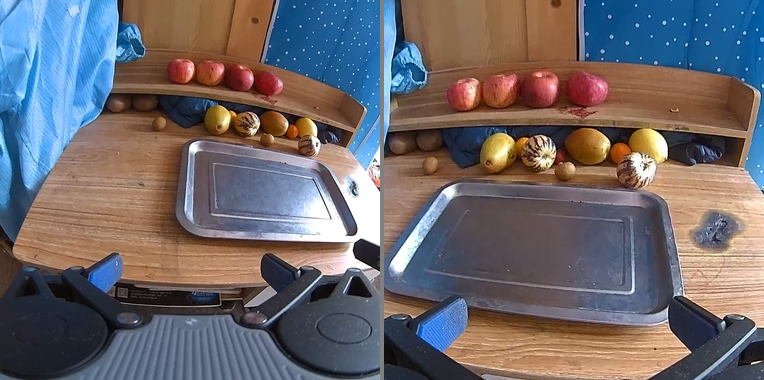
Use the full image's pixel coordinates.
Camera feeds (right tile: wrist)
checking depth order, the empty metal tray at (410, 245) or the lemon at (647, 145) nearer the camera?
The empty metal tray

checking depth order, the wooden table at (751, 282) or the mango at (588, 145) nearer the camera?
The wooden table

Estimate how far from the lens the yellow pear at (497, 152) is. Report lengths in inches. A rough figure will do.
About 17 in

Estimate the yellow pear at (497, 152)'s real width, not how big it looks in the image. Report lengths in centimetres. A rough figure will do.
About 5 cm

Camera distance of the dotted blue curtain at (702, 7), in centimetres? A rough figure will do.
About 41 cm

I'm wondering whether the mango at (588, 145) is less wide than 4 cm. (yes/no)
No

